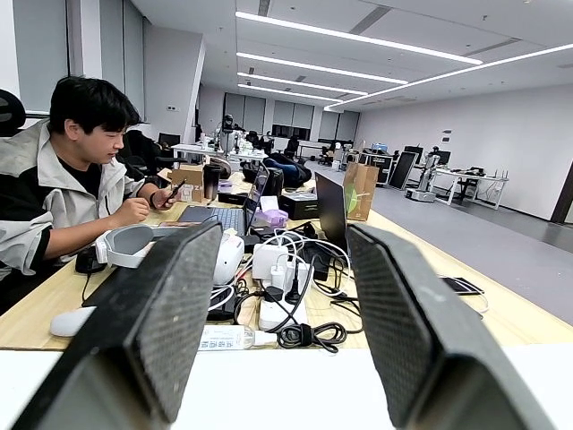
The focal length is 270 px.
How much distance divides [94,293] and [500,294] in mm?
1004

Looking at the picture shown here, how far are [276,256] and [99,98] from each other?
0.655 meters

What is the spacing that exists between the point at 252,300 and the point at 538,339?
0.628 m

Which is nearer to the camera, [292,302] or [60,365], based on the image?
[60,365]

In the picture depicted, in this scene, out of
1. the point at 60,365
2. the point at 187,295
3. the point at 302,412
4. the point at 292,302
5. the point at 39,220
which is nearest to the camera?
the point at 60,365

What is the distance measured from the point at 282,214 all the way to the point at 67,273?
700mm

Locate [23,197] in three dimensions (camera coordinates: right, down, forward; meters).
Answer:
(-0.712, -0.066, 0.735)

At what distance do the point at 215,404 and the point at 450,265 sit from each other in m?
0.885

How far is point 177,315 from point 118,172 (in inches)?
44.20

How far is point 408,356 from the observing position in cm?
6.1

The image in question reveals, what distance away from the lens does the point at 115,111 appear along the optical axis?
2.513 ft

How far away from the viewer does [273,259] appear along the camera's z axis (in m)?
0.594

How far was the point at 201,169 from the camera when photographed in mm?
1310

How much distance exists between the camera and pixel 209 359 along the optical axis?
0.416 m

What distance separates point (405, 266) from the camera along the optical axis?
6.7 centimetres

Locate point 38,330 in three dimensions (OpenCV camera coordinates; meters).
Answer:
(-0.398, 0.175, 0.436)

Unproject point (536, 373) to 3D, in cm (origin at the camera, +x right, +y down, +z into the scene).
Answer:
(44.7, 26.9, 47.7)

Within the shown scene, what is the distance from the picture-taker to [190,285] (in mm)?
76

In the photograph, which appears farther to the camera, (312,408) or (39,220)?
(39,220)

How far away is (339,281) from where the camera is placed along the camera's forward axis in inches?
28.28

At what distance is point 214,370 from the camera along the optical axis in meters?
0.400

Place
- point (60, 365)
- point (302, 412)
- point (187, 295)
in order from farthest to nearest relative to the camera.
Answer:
point (302, 412) > point (187, 295) > point (60, 365)

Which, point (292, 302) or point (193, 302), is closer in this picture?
point (193, 302)
